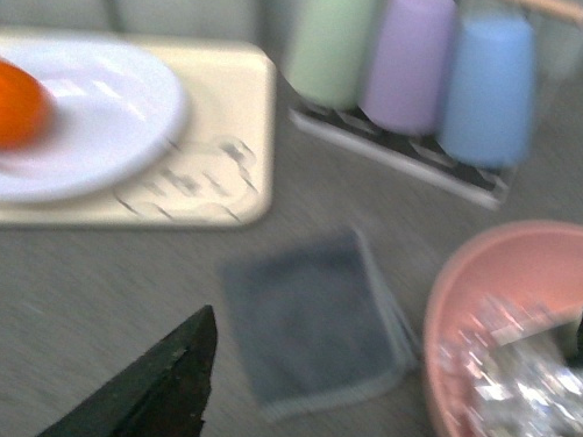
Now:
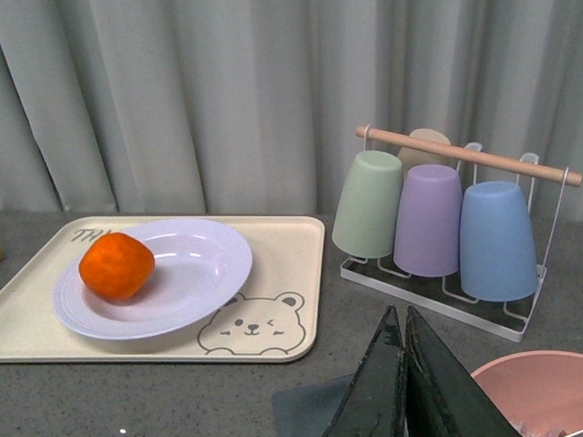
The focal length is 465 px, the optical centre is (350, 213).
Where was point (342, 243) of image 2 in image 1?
[299, 84]
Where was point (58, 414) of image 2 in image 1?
out of view
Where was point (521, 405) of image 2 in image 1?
[510, 283]
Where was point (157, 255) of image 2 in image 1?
[56, 88]
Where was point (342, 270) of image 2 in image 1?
[297, 118]
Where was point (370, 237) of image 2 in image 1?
[335, 79]
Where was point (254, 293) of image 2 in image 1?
[188, 142]
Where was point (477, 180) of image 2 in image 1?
[473, 15]
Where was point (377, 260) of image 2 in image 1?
[340, 110]
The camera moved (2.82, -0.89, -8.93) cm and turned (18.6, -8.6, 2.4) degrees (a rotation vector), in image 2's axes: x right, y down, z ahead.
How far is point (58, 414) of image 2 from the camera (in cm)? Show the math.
Match in image 1: out of view, so can't triangulate
Estimated depth ≈ 42.3 cm
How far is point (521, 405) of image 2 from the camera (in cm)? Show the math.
Match in image 1: (510, 283)
Lens distortion: small
With the camera's turn undone = (510, 283) rotated by (-18.6, 8.6, -2.4) degrees = (625, 454)
Disparity in x = 625 − 521 = 104 px
Pixels from centre = 625 − 350 = 275 px
Depth = (focal length × move right − pixels from centre × move ahead) / disparity = (465 × 2.82 − 275 × (-8.93)) / 104 = (1311.3 − (-2455.75)) / 104 = 3767.05 / 104 = 36.2 cm
